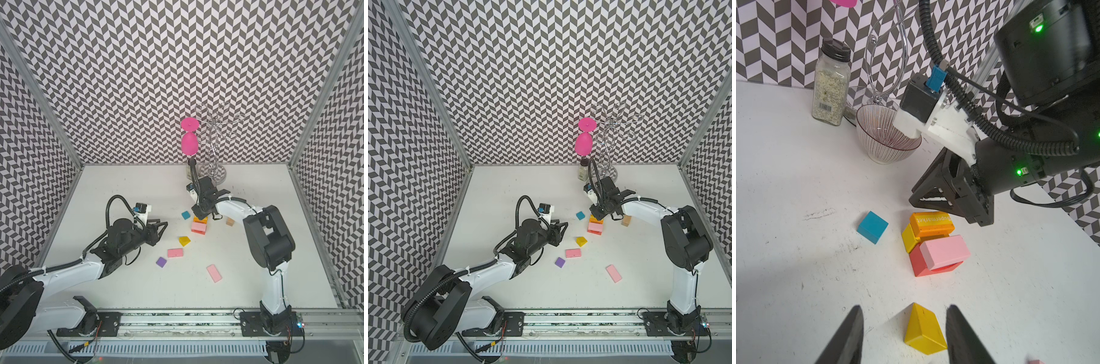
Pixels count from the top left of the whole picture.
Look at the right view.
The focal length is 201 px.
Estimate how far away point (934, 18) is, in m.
0.49
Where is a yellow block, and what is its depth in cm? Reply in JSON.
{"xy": [908, 237], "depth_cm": 27.2}
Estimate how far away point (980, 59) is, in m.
0.67
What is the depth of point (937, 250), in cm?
24.3
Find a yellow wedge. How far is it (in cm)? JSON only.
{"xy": [924, 329], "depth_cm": 19.2}
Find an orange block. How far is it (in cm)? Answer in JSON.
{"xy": [932, 222], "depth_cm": 26.9}
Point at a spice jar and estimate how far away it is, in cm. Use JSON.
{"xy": [832, 85], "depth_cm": 32.6}
